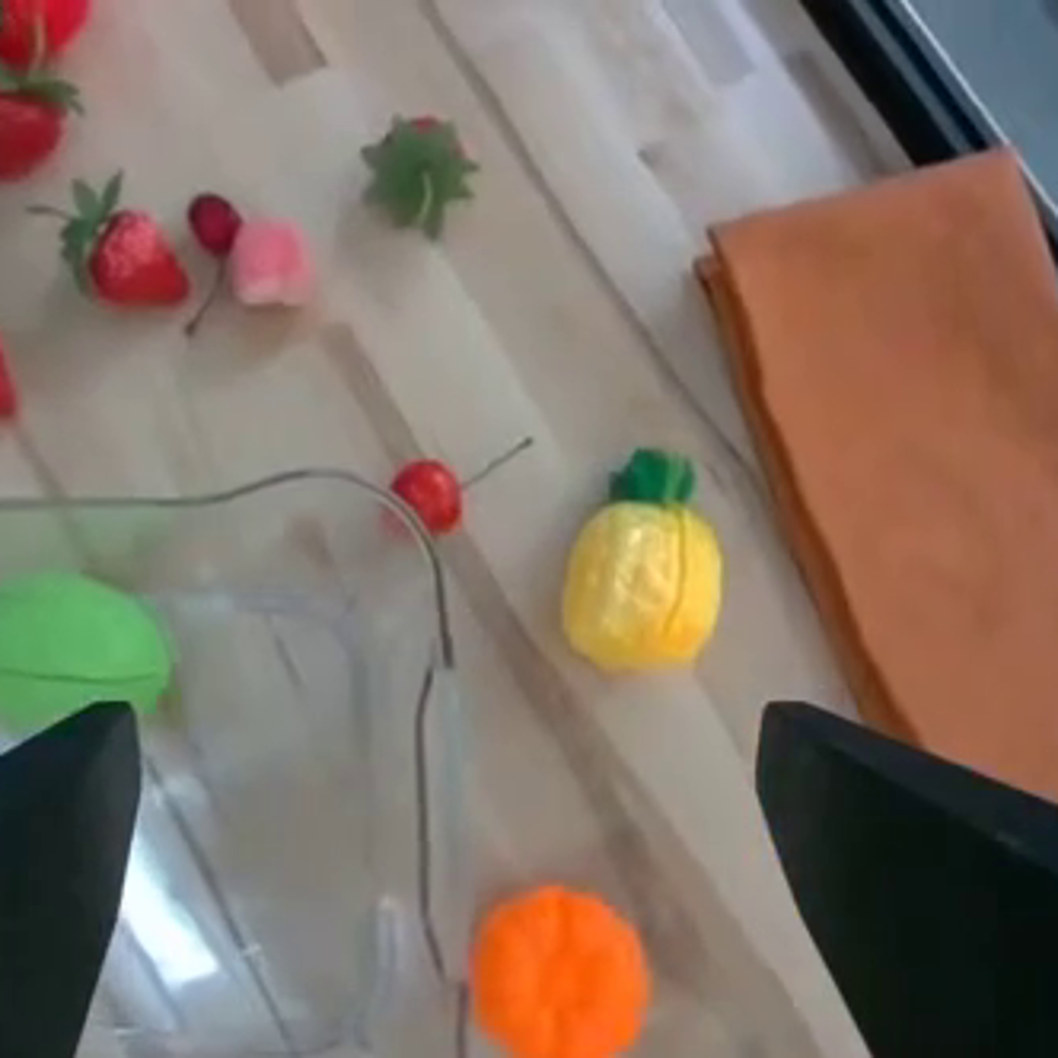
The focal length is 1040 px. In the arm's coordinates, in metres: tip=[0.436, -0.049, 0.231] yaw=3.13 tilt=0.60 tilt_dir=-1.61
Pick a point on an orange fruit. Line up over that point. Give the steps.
Orange fruit: pixel (556, 976)
Spot straight below the gripper: (405, 803)
Error right in the picture ≈ 0.042 m
Error up in the picture ≈ -0.050 m
Picture right, in the arm's axes = (cos(yaw), sin(yaw)) = (cos(3.13), sin(3.13)) = (-1.000, 0.012)
Picture up, in the arm's axes = (-sin(yaw), cos(yaw)) = (-0.012, -1.000)
Move = error right × picture right + error up × picture up = 0.042 × (-1.000, 0.012) + (-0.050) × (-0.012, -1.000) = (-0.041, 0.051) m
Goal = tip + move = (0.436, -0.049) + (-0.041, 0.051) = (0.395, 0.002) m
Distance to move = √((-0.041)² + 0.051²) = 0.065 m
Lined up already (within 0.02 m)? 0.065 ≥ 0.02, so no
